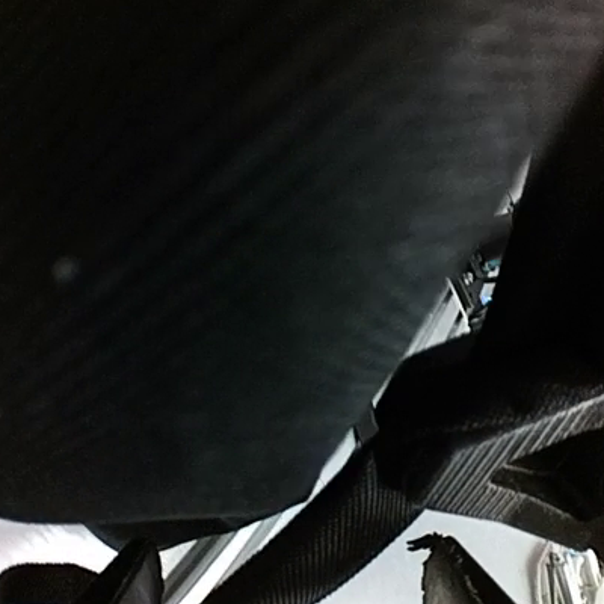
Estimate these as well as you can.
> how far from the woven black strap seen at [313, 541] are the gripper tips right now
12 mm.
